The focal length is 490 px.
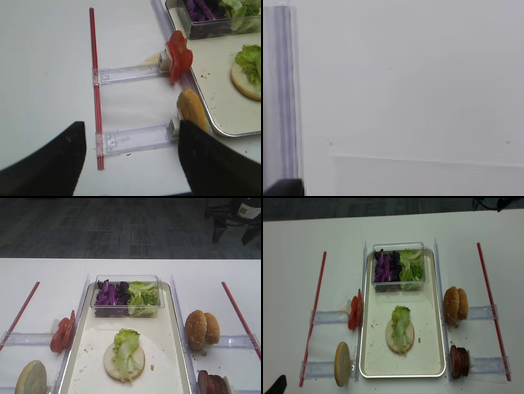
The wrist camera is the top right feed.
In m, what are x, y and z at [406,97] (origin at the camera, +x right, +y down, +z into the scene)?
(0.008, 0.000, 0.306)

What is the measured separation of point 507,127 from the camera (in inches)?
11.81

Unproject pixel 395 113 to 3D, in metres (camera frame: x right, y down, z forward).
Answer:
(0.001, 0.010, 0.308)

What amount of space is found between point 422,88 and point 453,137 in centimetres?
3.6

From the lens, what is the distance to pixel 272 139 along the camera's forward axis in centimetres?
31.8

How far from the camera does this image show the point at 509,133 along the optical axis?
300 millimetres

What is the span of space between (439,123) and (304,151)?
0.283 ft

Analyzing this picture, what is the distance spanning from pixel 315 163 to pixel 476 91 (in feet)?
0.364

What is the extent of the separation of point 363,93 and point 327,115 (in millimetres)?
27

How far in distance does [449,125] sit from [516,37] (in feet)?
0.223

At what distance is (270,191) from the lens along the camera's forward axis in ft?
0.373

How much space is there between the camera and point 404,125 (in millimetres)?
308

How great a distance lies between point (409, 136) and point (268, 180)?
92 mm

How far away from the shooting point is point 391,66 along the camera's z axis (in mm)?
305

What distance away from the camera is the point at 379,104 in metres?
0.308

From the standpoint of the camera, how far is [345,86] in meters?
0.310

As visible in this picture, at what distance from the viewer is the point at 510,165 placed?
0.302m

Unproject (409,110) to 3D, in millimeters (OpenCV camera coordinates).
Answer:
(10, 8, 307)
